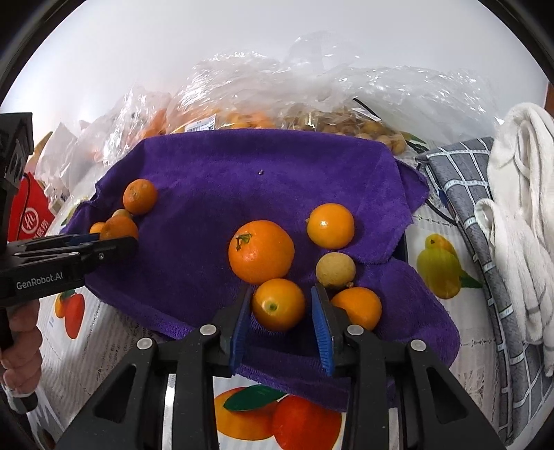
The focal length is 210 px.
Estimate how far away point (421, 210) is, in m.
0.179
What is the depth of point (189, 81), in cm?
24.1
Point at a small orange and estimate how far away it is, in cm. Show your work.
Location: (278, 305)
Edges: (255, 318), (302, 291)
Size in pixels = sqrt((302 - 255)^2 + (318 - 291)^2) = 54 px
Real size: about 2.8 cm
Depth = focal length * real size / size in pixels = 210 * 2.8 / 54 = 10.9 cm
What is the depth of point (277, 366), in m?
0.088
